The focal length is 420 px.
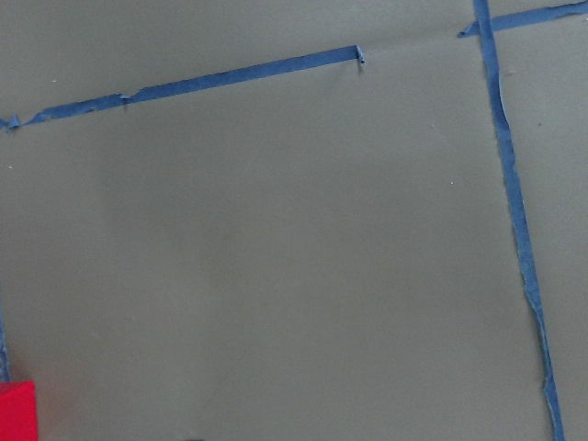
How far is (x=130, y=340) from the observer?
12.73 inches

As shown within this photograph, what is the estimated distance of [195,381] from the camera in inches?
12.52

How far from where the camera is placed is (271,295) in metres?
0.32

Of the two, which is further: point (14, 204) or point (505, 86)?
point (14, 204)

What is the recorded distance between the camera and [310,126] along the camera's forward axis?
0.32 m

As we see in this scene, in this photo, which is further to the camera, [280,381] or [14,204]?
[14,204]

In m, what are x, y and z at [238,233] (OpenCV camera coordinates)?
(-0.043, 0.011, 0.318)

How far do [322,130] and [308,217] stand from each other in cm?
6.5

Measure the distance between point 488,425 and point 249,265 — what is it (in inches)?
8.01

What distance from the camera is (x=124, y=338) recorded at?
32.4 centimetres

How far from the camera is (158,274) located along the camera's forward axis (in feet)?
1.06

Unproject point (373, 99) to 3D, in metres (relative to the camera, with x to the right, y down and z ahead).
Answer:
(0.057, -0.088, 0.311)

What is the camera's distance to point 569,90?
0.980ft

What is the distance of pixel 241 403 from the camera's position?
1.031ft

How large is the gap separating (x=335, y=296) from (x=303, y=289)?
24 mm

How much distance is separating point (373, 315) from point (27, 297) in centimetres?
26.8

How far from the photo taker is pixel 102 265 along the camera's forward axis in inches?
12.88

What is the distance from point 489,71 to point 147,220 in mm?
275

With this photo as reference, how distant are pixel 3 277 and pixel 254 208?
20.8 cm

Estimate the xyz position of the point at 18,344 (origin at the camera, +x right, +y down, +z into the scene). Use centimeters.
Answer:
(-21.6, 9.9, 33.1)
